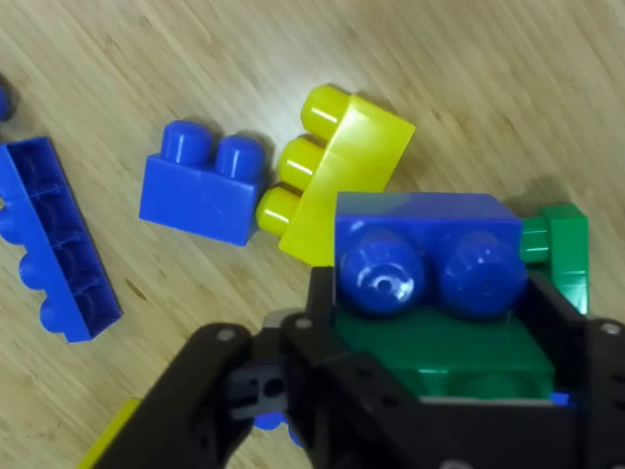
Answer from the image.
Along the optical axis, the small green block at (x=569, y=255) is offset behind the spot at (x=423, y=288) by 10.7 cm.
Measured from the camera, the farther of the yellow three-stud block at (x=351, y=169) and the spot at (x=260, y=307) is the spot at (x=260, y=307).
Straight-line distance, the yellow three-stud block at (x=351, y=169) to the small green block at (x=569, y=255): 12.6 cm.
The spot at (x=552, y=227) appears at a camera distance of 24.5 cm.
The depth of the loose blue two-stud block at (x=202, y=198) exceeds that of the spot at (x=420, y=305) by 11.8 cm.
